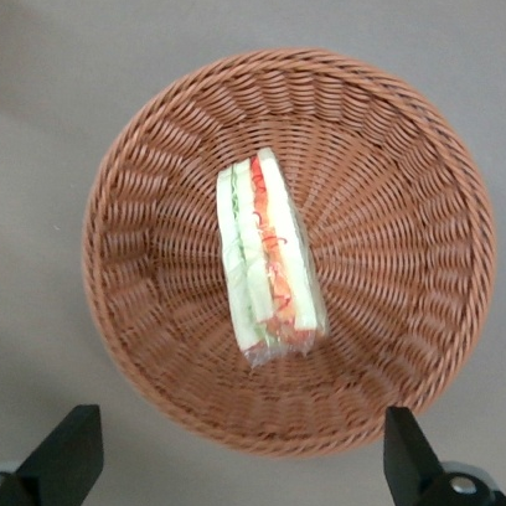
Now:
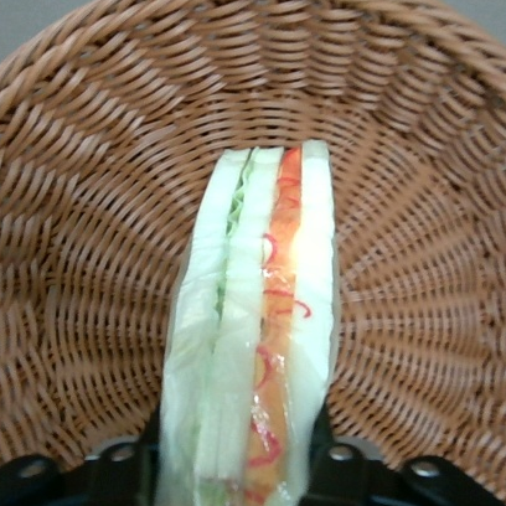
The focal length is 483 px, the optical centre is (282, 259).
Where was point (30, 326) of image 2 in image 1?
[153, 291]
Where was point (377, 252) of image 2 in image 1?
[336, 199]
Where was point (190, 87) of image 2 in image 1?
[203, 133]
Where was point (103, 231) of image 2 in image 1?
[177, 228]
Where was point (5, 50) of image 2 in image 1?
[96, 139]
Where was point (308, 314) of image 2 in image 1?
[285, 241]
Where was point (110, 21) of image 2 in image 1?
[153, 118]
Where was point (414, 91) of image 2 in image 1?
[329, 99]
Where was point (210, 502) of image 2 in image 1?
[254, 333]
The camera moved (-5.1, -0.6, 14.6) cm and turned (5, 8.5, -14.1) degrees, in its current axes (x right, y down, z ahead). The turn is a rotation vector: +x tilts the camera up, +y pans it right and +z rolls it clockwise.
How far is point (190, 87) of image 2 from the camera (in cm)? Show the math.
Match in image 1: (203, 133)
Lens distortion: small
With the camera's turn undone = (203, 133) rotated by (-5, -8.5, 14.1) degrees = (159, 149)
Parallax in y = 149 - 87 = 62 px
Pixels from centre = 149 - 259 = -110 px
Depth = (focal length × move down - pixels from centre × move ahead) / parallax = (483 × (-0.6) - (-110) × 14.6) / 62 = (-289.8 - (-1606)) / 62 = 1316.2 / 62 = 21.2 cm
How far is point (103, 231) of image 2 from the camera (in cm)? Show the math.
Match in image 1: (177, 228)
Lens distortion: small
With the camera's turn undone = (177, 228) rotated by (-5, -8.5, 14.1) degrees = (106, 235)
Parallax in y = 235 - 231 = 4 px, too small to triangulate
Depth by eye ≈ 22.4 cm
